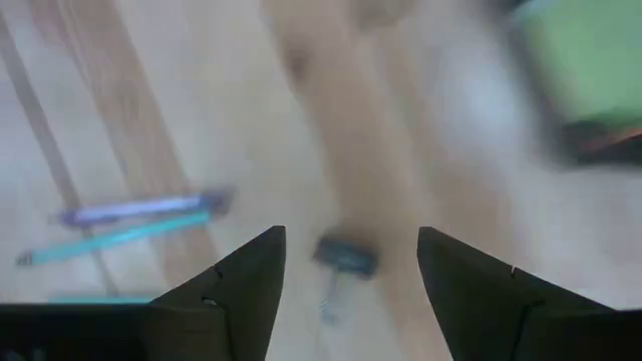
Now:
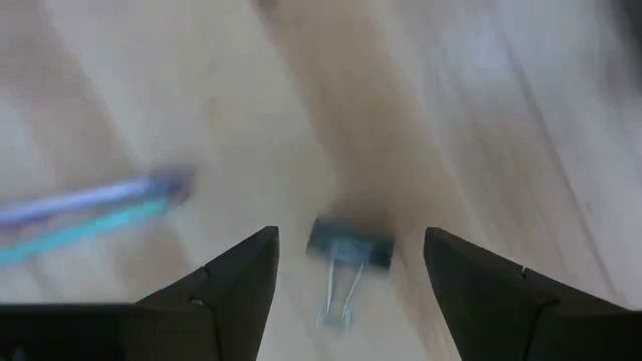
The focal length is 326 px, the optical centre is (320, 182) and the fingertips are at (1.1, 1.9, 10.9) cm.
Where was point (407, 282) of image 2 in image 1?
[386, 290]
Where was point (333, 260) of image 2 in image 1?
[331, 270]
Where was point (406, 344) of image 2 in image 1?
[385, 342]
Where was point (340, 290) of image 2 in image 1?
[335, 294]
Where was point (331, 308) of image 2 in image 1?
[328, 309]
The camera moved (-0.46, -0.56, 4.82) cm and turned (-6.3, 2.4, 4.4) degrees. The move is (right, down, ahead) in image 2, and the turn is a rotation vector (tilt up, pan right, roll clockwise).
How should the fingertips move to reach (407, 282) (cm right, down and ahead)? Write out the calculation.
In image 1: (386, 290)
Lens distortion: small
Corrected for the turn = (386, 290) rotated by (6.3, -2.4, -4.4) degrees = (377, 246)
Shift in y = 246 - 282 = -36 px
Pixels from centre = 246 - 182 = 64 px
Depth = (focal length * move down - pixels from centre * move ahead) / shift = (326 * (-0.56) - 64 * 4.82) / (-36) = (-182.56 - 308.48) / (-36) = -491.04 / (-36) = 13.6 cm
Right of the camera = (x - centre x) * depth / focal length = (407 - 320) * 13.6 / 326 = 3.6 cm
Down from the camera = (y - centre y) * depth / focal length = (282 - 182) * 13.6 / 326 = 4.2 cm
From the fingertips = (right, down, depth) - fingertips = (3.6, 4.2, 13.6) - (1.1, 1.9, 10.9) = (2.5, 2.3, 2.7) cm
Is that point where the fingertips would close? no
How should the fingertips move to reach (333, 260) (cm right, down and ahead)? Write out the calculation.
In image 1: (331, 270)
Lens distortion: small
Corrected for the turn = (331, 270) rotated by (6.3, -2.4, -4.4) degrees = (322, 232)
Shift in y = 232 - 260 = -28 px
Pixels from centre = 232 - 182 = 50 px
Depth = (focal length * move down - pixels from centre * move ahead) / shift = (326 * (-0.56) - 50 * 4.82) / (-28) = (-182.56 - 241) / (-28) = -423.56 / (-28) = 15.1 cm
Right of the camera = (x - centre x) * depth / focal length = (333 - 320) * 15.1 / 326 = 0.6 cm
Down from the camera = (y - centre y) * depth / focal length = (260 - 182) * 15.1 / 326 = 3.6 cm
From the fingertips = (right, down, depth) - fingertips = (0.6, 3.6, 15.1) - (1.1, 1.9, 10.9) = (-0.5, 1.7, 4.2) cm
Is that point where the fingertips would close? no
